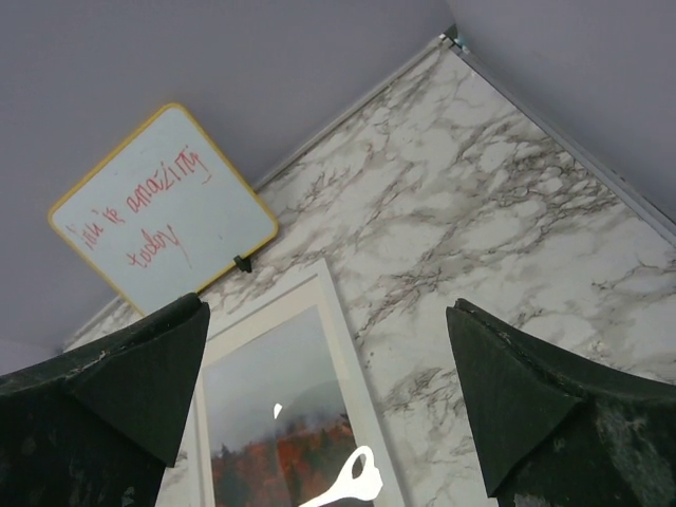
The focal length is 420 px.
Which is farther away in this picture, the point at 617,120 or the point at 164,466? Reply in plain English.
Comparing the point at 164,466 and the point at 617,120, the more distant object is the point at 617,120.
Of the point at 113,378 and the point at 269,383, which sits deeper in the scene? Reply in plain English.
Between the point at 113,378 and the point at 269,383, the more distant from the lens is the point at 269,383.
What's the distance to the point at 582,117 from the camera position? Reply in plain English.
From where the picture was taken, the point at 582,117 is about 526 millimeters away.
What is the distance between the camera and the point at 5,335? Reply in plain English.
The distance from the camera to the point at 5,335 is 958 millimeters.
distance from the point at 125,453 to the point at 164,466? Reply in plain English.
A string stretched from the point at 125,453 to the point at 164,466 would measure 28 millimeters.
